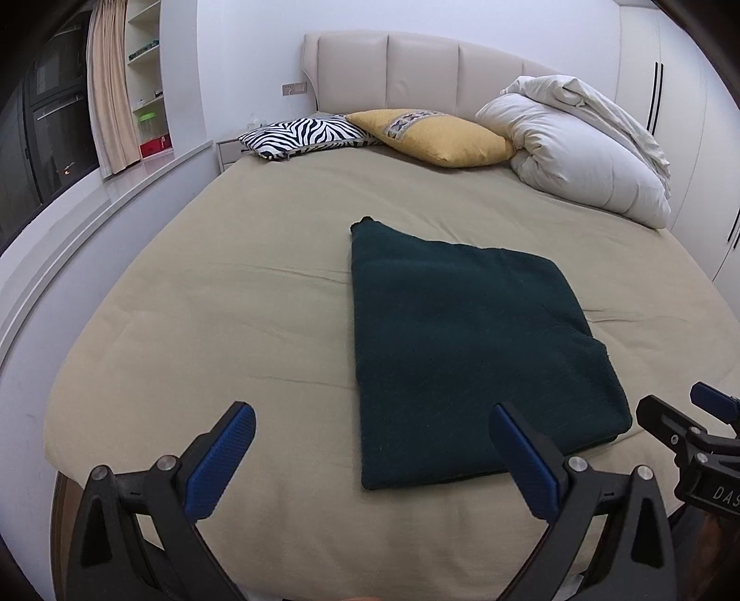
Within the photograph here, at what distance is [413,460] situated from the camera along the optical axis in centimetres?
16.9

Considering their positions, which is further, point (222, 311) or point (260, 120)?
point (260, 120)

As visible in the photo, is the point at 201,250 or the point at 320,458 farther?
the point at 201,250

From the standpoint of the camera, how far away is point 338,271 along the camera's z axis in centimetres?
32.1

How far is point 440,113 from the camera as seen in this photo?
66.0cm

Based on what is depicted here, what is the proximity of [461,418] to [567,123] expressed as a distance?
0.789 metres

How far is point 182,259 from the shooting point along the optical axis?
13.67 inches

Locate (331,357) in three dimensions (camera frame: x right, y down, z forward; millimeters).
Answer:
(-34, 33, 242)

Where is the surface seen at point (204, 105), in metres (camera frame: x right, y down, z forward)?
(-1.137, -1.454, 1.256)

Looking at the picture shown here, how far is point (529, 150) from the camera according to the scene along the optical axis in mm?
593

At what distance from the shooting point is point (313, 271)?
0.320 m

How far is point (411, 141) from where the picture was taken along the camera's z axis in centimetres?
61.1

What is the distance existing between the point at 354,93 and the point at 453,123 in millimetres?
1216

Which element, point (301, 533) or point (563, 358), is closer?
point (301, 533)

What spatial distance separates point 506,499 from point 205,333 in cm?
30.9

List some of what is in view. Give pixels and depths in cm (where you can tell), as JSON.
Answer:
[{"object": "window ledge", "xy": [93, 208]}, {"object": "bundled white duvet", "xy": [583, 148], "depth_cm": 46.2}, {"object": "zebra-print pillow", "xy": [305, 134], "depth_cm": 65.3}, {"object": "beige bed", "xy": [231, 296], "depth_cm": 29.3}, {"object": "yellow pillow", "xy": [435, 137], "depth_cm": 58.1}, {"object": "dark green knitted garment", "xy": [467, 342], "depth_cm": 22.6}]

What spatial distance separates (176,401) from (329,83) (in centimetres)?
199.4

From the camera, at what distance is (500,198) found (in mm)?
510
